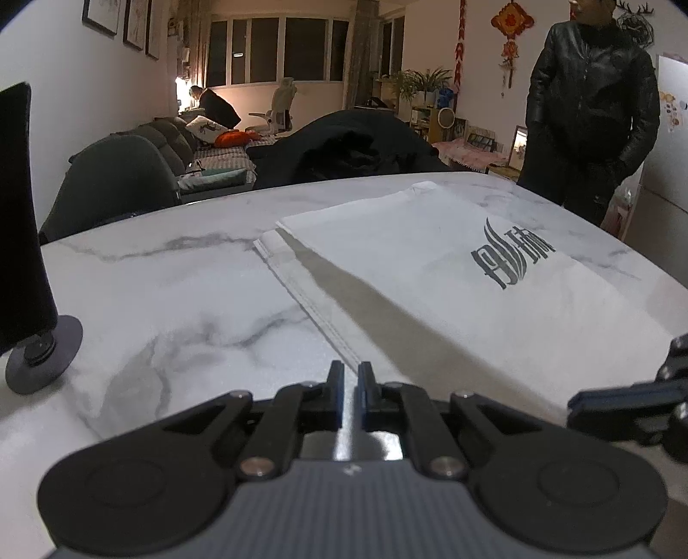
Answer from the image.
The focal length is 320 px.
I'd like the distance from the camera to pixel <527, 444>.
Around 60 mm.

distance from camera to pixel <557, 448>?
Roughly 56 mm from the viewpoint.

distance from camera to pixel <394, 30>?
Looks like 3459 mm.

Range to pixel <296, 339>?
Maybe 196 mm.

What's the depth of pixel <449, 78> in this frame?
2772 mm from the camera.

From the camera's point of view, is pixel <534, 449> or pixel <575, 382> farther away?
Pixel <575, 382>.

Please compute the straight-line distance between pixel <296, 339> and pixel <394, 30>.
About 5124 mm.

